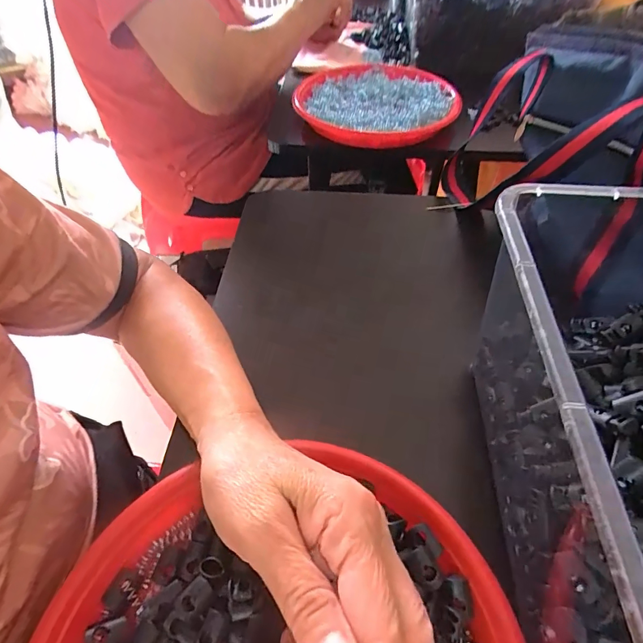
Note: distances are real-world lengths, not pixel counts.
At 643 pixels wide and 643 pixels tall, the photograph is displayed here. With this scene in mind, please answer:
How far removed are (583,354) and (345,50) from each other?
0.815m

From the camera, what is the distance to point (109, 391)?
2.463 feet

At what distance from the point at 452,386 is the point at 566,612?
9.04 inches

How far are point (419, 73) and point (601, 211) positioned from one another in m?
0.465

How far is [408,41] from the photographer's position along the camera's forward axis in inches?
31.53

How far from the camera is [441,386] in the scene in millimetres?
403

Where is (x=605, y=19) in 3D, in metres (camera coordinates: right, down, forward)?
(0.255, -0.271, 0.368)

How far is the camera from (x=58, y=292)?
0.285 m

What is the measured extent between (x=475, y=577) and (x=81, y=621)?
21.3 cm

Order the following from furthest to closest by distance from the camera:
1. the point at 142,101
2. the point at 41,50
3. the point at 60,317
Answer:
1. the point at 41,50
2. the point at 142,101
3. the point at 60,317

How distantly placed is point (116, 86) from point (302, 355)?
0.646m

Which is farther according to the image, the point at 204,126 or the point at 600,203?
the point at 204,126

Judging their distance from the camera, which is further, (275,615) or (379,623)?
(275,615)

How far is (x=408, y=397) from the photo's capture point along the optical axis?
0.420 m

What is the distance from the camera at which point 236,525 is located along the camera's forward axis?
0.160m

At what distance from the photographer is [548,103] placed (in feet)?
1.316

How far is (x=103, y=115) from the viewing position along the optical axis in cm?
77.9

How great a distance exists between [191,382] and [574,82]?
429 mm

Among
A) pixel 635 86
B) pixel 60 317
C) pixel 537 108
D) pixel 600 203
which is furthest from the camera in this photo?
pixel 537 108

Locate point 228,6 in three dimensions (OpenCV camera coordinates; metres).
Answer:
(-0.174, -0.588, 0.763)

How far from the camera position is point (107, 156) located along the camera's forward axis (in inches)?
85.32

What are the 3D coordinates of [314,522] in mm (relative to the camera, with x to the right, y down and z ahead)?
(-3, 79, 161)

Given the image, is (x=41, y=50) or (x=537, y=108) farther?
(x=41, y=50)
